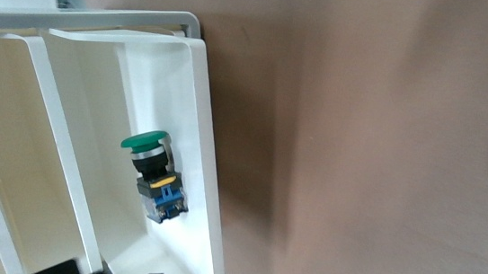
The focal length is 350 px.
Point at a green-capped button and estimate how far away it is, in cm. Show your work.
Location: (145, 141)
Edges: (123, 147), (163, 138)
Apparent span = √((163 - 123)² + (147 - 138)²) = 41 px
True span ≈ 3.6 cm
Depth = focal length × true span / apparent span = 350 × 3.6 / 41 = 30.7 cm
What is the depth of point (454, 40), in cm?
18.8
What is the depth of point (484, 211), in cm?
19.7
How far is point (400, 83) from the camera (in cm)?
21.8
